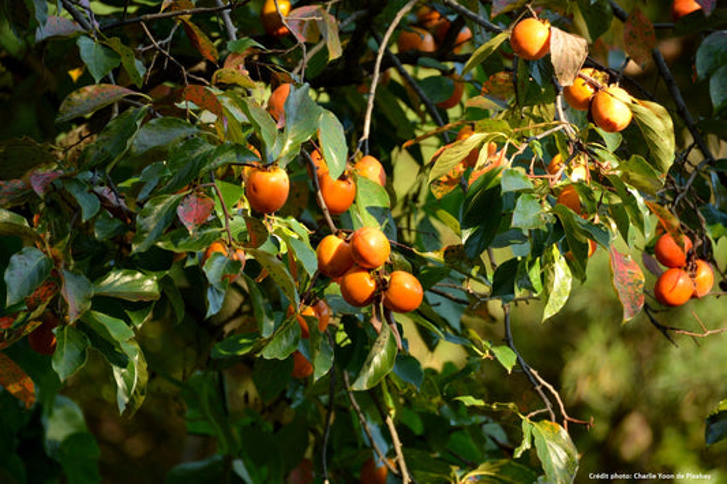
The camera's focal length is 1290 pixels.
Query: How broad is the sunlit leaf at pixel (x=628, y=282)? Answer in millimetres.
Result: 40 millimetres
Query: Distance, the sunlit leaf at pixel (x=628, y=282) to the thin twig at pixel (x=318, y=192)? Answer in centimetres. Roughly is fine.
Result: 42 centimetres
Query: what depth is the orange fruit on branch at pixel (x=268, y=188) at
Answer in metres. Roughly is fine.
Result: 1.57 metres
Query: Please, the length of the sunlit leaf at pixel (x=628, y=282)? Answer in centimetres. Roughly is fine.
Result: 9 centimetres
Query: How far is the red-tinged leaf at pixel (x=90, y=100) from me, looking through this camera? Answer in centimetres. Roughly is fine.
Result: 168 centimetres
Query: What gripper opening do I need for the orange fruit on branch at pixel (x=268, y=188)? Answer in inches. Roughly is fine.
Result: 2 inches
